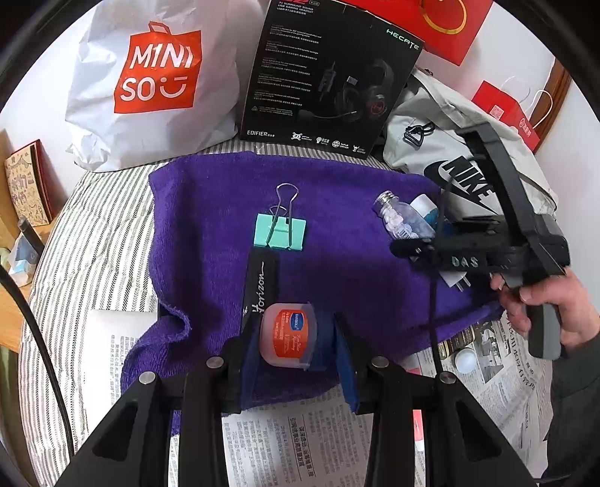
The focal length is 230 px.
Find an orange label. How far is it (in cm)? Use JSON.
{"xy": [289, 339], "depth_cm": 10.3}
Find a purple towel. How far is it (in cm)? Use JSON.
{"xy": [210, 210], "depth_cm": 19.7}
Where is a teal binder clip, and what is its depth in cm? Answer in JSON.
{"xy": [280, 234], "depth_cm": 19.2}
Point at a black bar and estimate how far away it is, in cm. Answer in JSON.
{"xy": [261, 285], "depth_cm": 16.2}
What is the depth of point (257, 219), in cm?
20.4
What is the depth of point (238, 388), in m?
0.069
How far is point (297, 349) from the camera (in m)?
0.102
